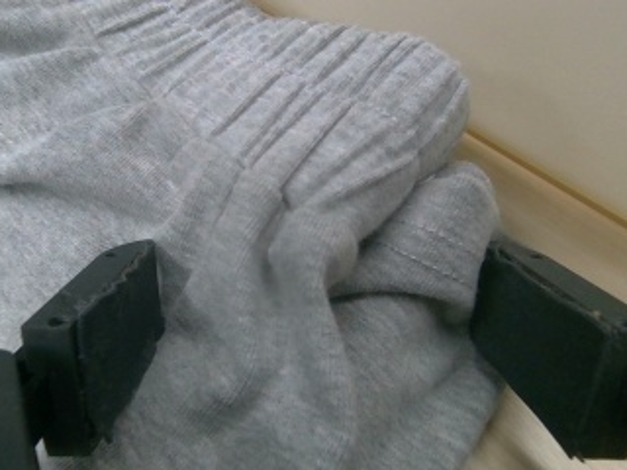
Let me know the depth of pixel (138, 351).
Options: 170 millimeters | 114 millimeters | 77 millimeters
77 millimeters
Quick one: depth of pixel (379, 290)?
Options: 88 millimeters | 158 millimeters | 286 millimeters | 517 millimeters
88 millimeters
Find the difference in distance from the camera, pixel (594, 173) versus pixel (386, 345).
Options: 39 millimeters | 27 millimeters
39 millimeters
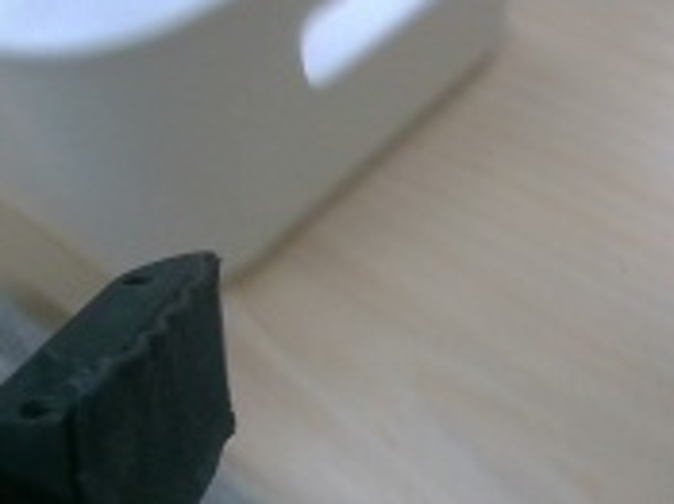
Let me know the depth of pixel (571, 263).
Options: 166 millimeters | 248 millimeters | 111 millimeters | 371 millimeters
248 millimeters
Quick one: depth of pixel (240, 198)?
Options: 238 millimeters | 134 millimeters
238 millimeters
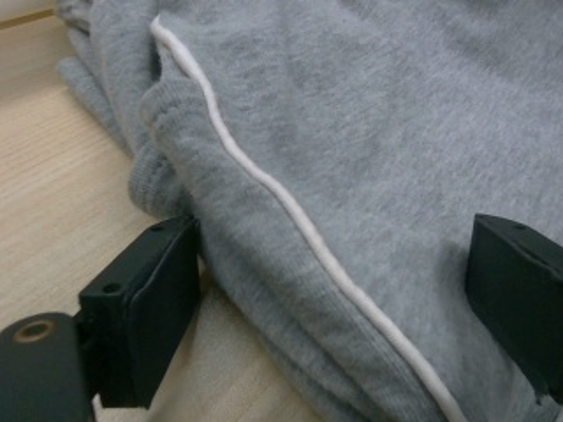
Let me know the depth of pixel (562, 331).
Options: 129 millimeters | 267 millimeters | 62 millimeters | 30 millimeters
62 millimeters
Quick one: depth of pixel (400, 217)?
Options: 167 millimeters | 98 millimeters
98 millimeters
